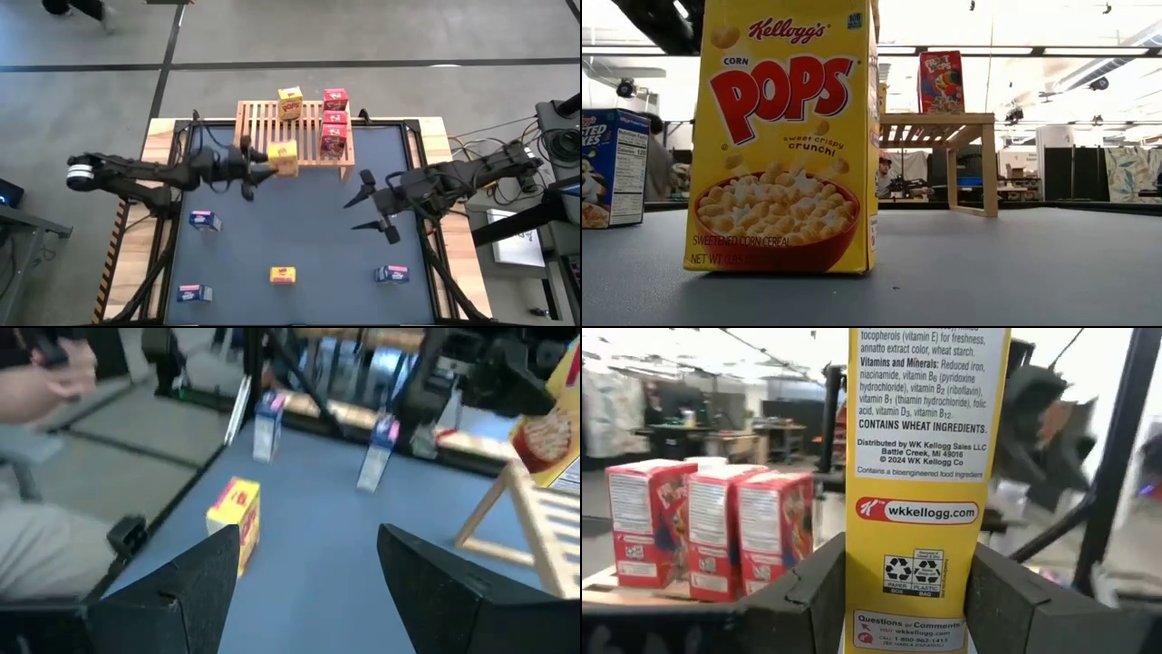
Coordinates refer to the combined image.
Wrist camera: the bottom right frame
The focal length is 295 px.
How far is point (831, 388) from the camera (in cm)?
107.8
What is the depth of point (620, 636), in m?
0.036
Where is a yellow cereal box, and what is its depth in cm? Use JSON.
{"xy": [922, 483], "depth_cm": 8.1}
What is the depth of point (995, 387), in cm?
7.6
